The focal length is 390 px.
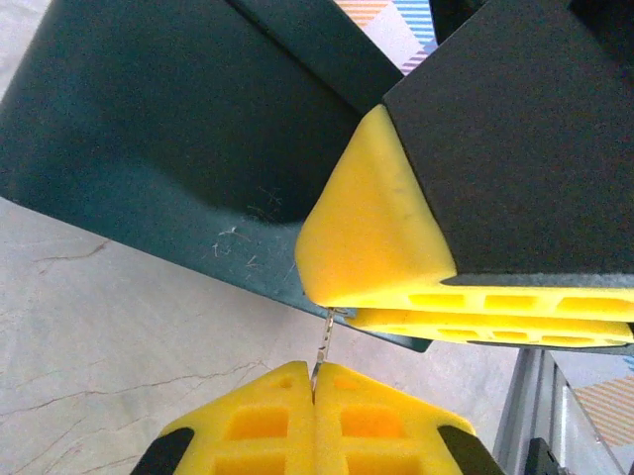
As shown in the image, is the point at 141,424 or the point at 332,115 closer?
the point at 332,115

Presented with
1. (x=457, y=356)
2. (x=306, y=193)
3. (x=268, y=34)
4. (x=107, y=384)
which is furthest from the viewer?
(x=457, y=356)

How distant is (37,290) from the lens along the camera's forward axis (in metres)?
0.136

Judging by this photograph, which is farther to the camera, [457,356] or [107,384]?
[457,356]

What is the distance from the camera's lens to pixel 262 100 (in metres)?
0.088

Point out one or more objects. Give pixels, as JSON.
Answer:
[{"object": "thin toothed key", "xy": [321, 348]}, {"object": "padlock", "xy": [340, 312]}]

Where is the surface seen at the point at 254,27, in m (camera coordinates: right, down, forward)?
(-0.012, -0.044, 0.081)

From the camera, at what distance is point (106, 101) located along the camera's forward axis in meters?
0.074

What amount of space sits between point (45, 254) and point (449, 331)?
5.61 inches

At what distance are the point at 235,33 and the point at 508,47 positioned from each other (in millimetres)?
53

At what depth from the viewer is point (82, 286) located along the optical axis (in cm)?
14.7

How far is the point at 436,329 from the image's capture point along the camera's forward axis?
7.5 centimetres

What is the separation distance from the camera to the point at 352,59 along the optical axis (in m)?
0.093

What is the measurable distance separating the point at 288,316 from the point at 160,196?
0.469 feet

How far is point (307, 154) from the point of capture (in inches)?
3.89

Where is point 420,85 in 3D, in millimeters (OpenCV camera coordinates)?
(17, -24, 61)

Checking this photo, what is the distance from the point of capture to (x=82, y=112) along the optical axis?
7.3 centimetres

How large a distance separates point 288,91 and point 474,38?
4.3 centimetres
